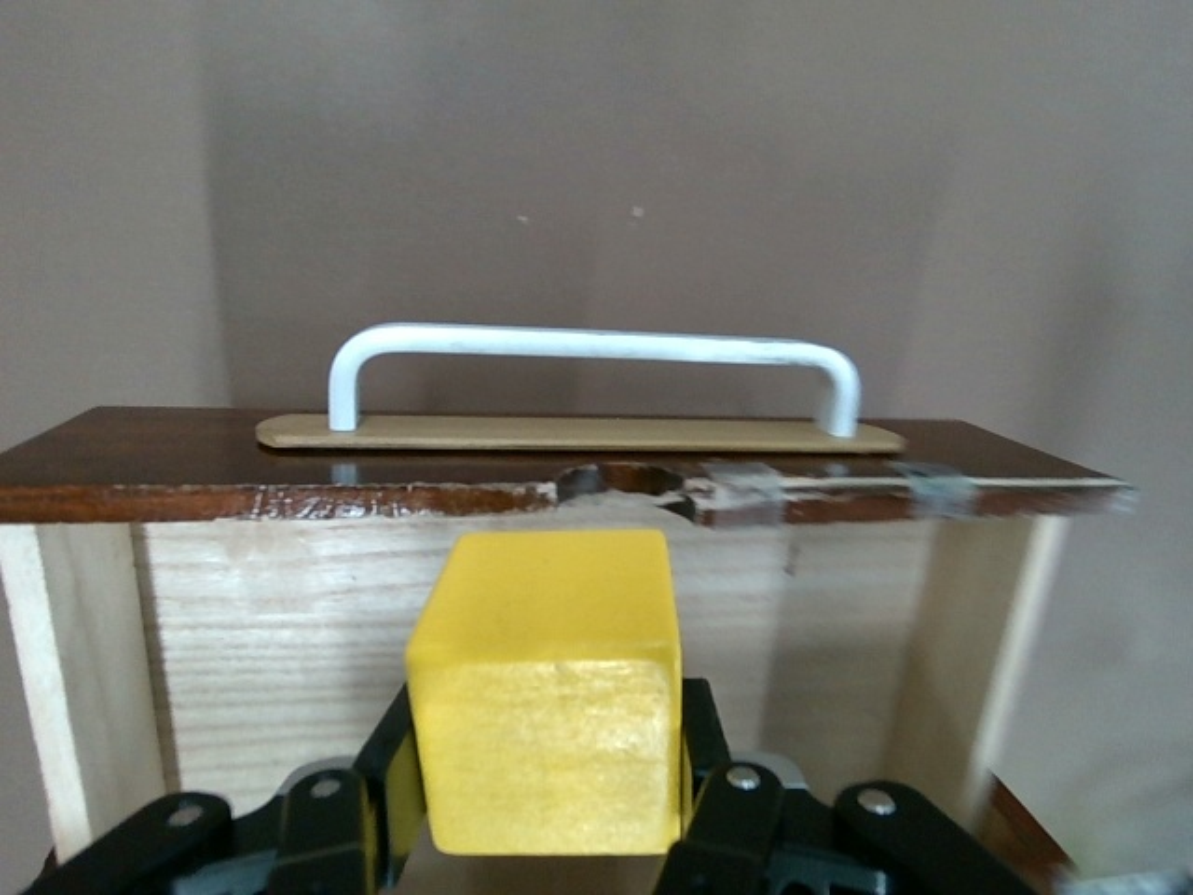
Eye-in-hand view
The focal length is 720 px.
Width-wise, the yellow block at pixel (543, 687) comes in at 0.05 meters.
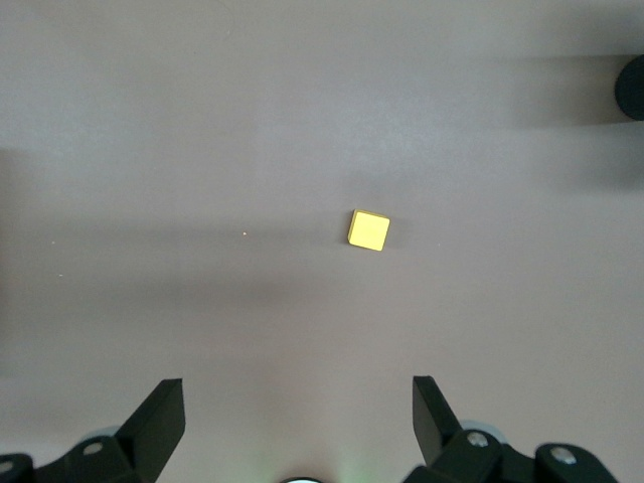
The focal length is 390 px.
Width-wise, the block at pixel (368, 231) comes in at 0.06 meters.
